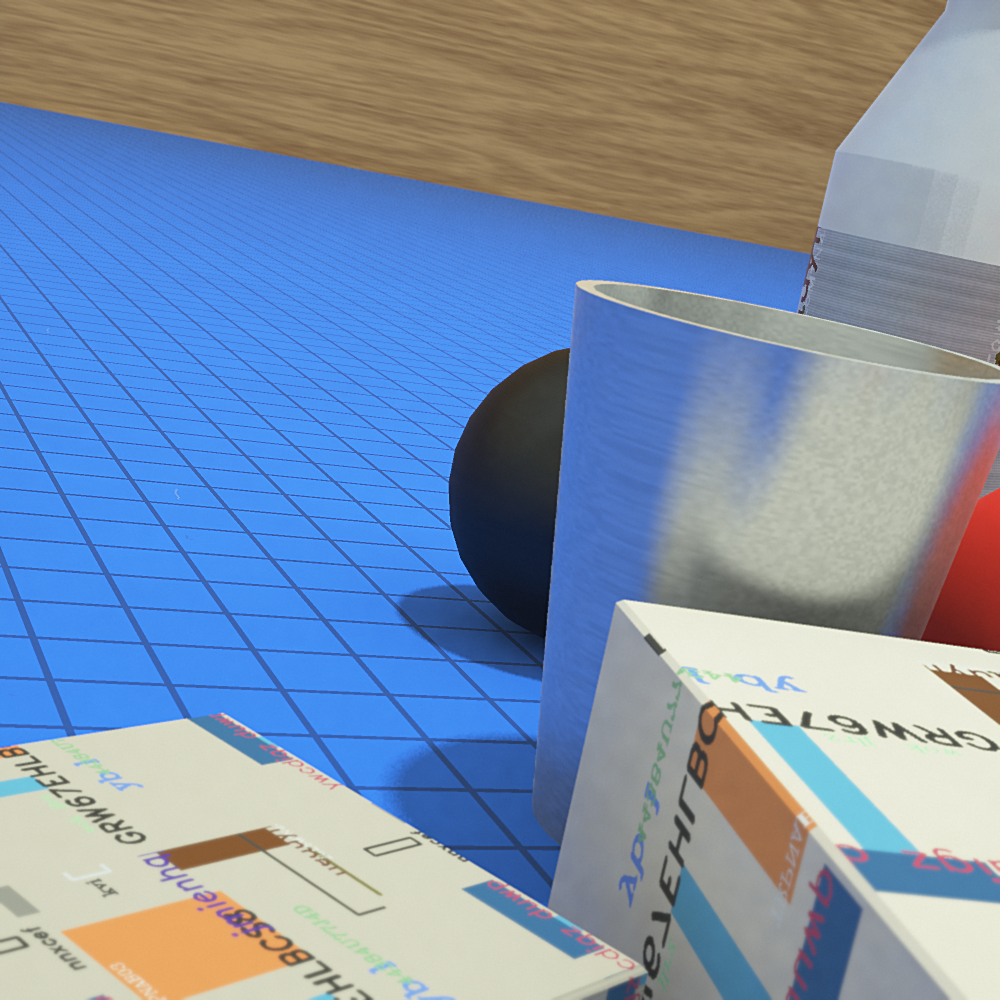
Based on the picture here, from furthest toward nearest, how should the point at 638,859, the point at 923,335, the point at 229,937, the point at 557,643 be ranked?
the point at 923,335, the point at 557,643, the point at 638,859, the point at 229,937

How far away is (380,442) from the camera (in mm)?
593

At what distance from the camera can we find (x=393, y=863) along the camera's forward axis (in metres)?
0.199

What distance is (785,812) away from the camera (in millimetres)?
176

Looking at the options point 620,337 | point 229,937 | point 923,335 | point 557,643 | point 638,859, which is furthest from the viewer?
point 923,335

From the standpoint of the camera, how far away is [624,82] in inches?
127.89

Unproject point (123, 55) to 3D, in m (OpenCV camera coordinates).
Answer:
(-0.653, -0.771, 2.871)

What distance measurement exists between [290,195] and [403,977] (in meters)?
1.782

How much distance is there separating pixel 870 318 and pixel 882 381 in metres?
0.135

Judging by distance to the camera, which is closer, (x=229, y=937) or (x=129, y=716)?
(x=229, y=937)

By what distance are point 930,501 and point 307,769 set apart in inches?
4.11

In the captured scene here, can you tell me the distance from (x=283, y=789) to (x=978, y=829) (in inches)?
3.42

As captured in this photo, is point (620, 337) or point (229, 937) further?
point (620, 337)

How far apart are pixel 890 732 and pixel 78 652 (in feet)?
0.588

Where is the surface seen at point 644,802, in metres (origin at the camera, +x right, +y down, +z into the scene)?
(0.019, 0.040, 0.218)

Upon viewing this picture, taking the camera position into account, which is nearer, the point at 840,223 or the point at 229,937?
the point at 229,937

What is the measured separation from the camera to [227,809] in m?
0.204

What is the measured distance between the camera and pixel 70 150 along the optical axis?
74.45 inches

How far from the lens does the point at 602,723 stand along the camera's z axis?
0.239 meters

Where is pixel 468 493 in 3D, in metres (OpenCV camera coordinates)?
(-0.007, -0.001, 0.376)

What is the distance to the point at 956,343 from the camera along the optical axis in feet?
1.207

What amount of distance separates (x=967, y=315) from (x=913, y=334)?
0.040 feet

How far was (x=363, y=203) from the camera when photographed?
2.030 meters
